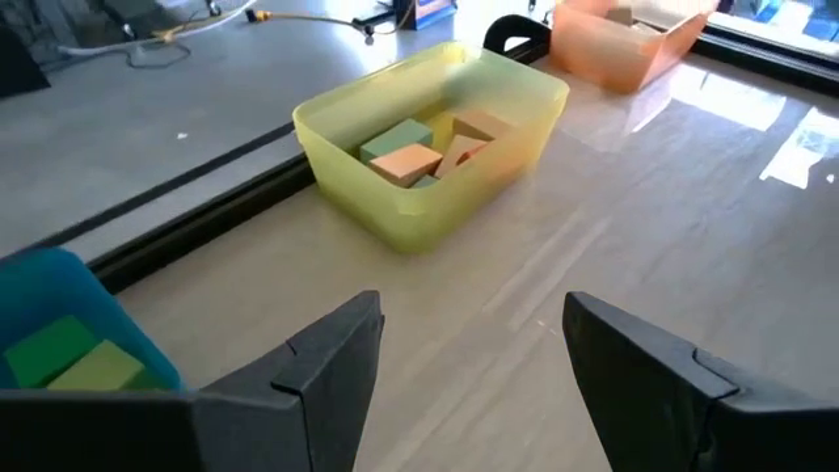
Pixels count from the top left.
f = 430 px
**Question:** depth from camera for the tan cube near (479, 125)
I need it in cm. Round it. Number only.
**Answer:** 38

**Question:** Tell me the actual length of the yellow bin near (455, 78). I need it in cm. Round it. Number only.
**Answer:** 21

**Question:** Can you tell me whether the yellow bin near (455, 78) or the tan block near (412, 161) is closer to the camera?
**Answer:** tan block

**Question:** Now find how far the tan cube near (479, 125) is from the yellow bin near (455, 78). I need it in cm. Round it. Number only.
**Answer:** 6

